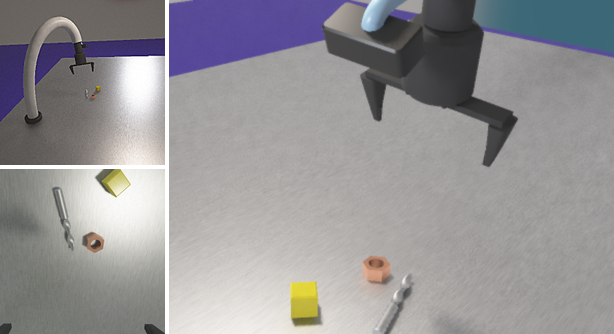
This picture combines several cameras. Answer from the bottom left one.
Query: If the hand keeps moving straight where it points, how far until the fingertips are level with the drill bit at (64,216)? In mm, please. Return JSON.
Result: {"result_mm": 142}
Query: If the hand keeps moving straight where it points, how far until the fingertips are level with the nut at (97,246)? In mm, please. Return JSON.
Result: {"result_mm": 161}
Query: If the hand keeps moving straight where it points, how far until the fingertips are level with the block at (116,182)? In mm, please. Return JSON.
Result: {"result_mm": 128}
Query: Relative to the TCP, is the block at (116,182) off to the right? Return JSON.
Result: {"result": true}
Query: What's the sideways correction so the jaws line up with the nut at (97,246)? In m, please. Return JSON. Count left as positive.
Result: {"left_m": -0.032}
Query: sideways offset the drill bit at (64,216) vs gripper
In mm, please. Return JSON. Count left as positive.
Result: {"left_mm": 19}
